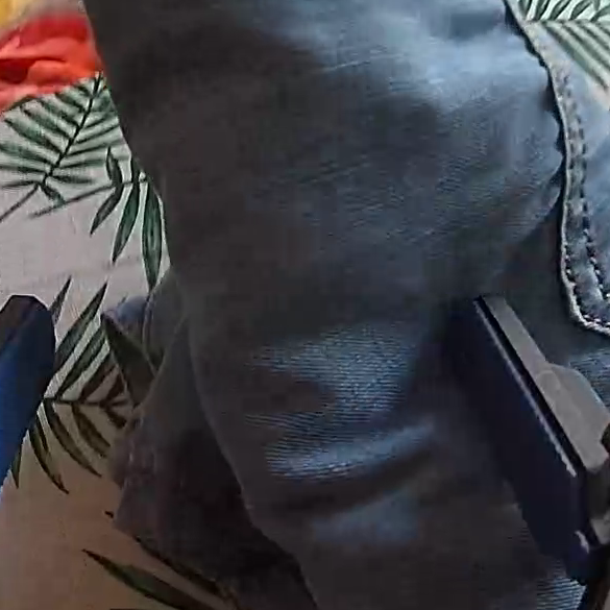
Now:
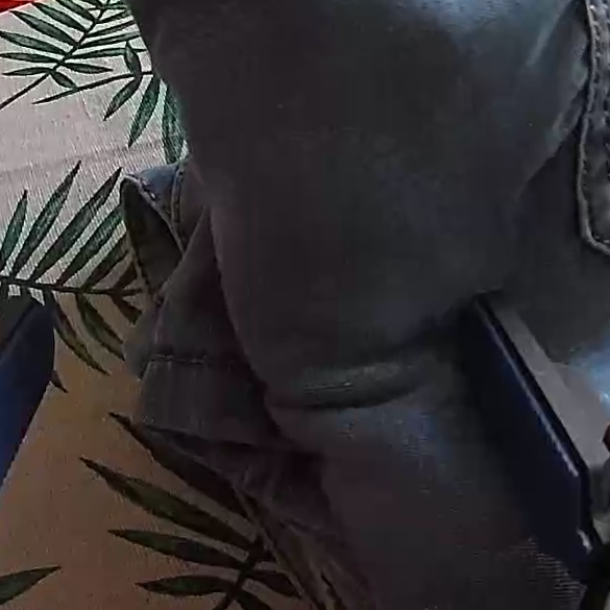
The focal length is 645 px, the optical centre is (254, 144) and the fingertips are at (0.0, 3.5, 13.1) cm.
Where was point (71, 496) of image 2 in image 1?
[76, 581]
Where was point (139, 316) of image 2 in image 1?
[123, 427]
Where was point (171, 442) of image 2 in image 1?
[156, 537]
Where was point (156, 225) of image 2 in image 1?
[134, 350]
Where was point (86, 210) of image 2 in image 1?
[77, 325]
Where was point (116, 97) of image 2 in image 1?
[100, 210]
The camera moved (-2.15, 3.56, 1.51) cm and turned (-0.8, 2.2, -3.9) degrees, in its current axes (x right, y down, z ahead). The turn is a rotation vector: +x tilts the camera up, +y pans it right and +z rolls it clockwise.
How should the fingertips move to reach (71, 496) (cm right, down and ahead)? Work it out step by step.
In image 1: (76, 581)
Lens distortion: too large to triangulate
Depth by eye ≈ 13.7 cm
Right of the camera ≈ -4.5 cm
Down from the camera ≈ 8.7 cm
Offset = (right, down, depth) − fingertips = (-4.5, 8.7, 13.7) − (0.0, 3.5, 13.1) = (-4.5, 5.2, 0.6) cm
Between the fingers? no
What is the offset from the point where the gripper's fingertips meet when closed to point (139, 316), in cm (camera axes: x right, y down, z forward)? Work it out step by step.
In image 1: (123, 427)
Lens distortion: too large to triangulate
Depth by eye ≈ 17.3 cm
Right of the camera ≈ -3.2 cm
Down from the camera ≈ 4.8 cm
Offset = (right, down, depth) − fingertips = (-3.2, 4.8, 17.3) − (0.0, 3.5, 13.1) = (-3.2, 1.3, 4.2) cm
Between the fingers? no
